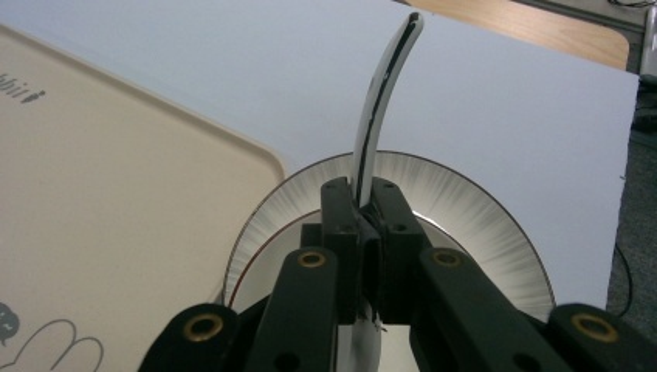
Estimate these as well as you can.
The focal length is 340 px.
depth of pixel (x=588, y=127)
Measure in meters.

0.275 m

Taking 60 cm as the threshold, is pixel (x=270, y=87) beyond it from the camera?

no

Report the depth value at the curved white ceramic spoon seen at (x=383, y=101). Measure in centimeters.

10.0 cm

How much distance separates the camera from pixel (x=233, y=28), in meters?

0.340 m

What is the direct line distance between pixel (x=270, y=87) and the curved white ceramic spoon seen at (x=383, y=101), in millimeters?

220 mm

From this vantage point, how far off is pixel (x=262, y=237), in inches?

8.2 in

